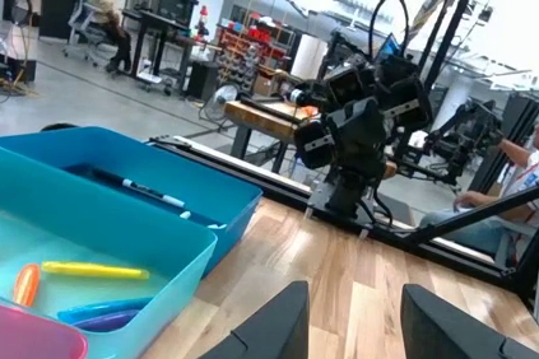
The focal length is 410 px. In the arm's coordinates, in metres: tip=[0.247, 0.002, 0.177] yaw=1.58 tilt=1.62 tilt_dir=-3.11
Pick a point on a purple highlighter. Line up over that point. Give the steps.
Purple highlighter: pixel (108, 320)
Spot straight below the gripper: below the picture
Offset right in the picture ≈ -0.132 m
Offset up in the picture ≈ 0.190 m
Picture right, in the arm's axes = (cos(yaw), sin(yaw)) = (cos(1.58), sin(1.58)) = (-0.009, 1.000)
Picture up, in the arm's axes = (-sin(yaw), cos(yaw)) = (-1.000, -0.009)
Move = offset right · picture right + offset up · picture up = -0.132 · (-0.009, 1.000) + 0.190 · (-1.000, -0.009) = (-0.189, -0.134) m
Goal = tip + move = (0.247, 0.002) + (-0.189, -0.134) = (0.058, -0.132) m
Distance to move = √((-0.189)² + (-0.134)²) = 0.232 m
Lined up before the move (within 0.02 m)? 0.232 ≥ 0.02, so no
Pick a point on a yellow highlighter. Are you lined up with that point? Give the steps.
Yellow highlighter: pixel (86, 269)
Spot straight below the gripper: below the picture
Offset right in the picture ≈ -0.182 m
Offset up in the picture ≈ 0.243 m
Picture right, in the arm's axes = (cos(yaw), sin(yaw)) = (cos(1.58), sin(1.58)) = (-0.009, 1.000)
Picture up, in the arm's axes = (-sin(yaw), cos(yaw)) = (-1.000, -0.009)
Move = offset right · picture right + offset up · picture up = -0.182 · (-0.009, 1.000) + 0.243 · (-1.000, -0.009) = (-0.241, -0.184) m
Goal = tip + move = (0.247, 0.002) + (-0.241, -0.184) = (0.006, -0.182) m
Distance to move = √((-0.241)² + (-0.184)²) = 0.303 m
Lined up (within 0.02 m)? 0.303 ≥ 0.02, so no
